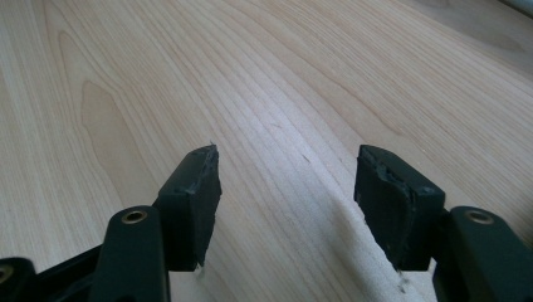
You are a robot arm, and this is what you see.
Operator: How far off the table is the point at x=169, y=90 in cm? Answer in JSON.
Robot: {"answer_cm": 0.0}
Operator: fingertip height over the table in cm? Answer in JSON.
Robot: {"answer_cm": 2.7}
